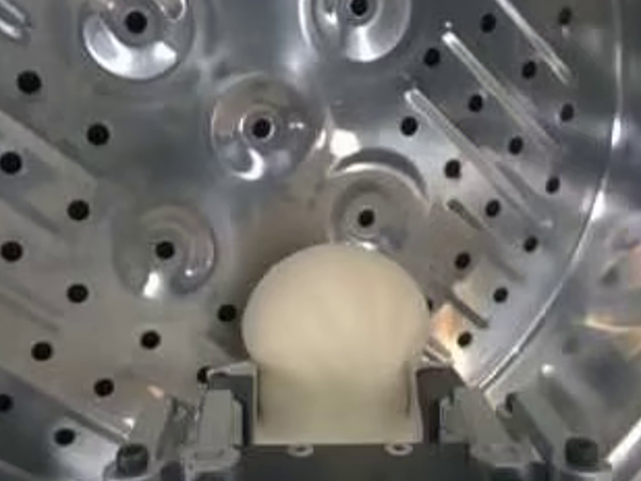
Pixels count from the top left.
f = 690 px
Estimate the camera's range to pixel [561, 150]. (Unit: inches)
about 10.5 inches
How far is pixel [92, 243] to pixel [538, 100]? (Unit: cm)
about 16.9 centimeters
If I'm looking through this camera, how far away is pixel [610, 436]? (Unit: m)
about 0.233 meters
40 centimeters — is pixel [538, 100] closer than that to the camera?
yes
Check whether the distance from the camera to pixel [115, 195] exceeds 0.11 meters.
yes
